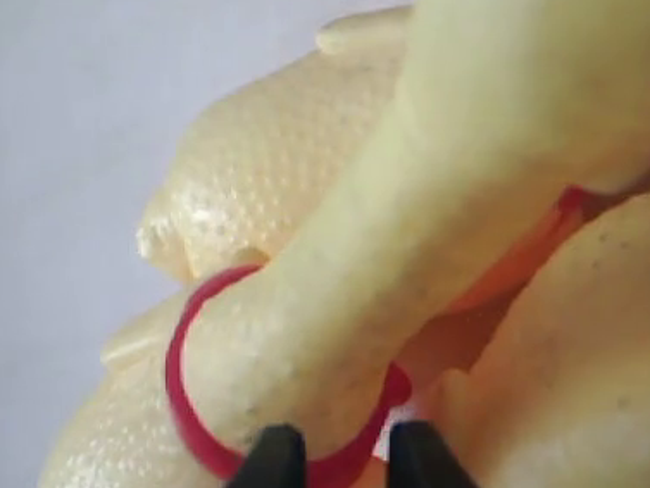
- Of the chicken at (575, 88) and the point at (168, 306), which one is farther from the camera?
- The point at (168, 306).
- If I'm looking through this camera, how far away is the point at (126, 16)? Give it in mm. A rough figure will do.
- 406 mm.
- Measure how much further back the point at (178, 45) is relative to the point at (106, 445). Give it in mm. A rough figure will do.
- 182 mm.
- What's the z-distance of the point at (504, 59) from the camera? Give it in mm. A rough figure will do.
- 81 mm.
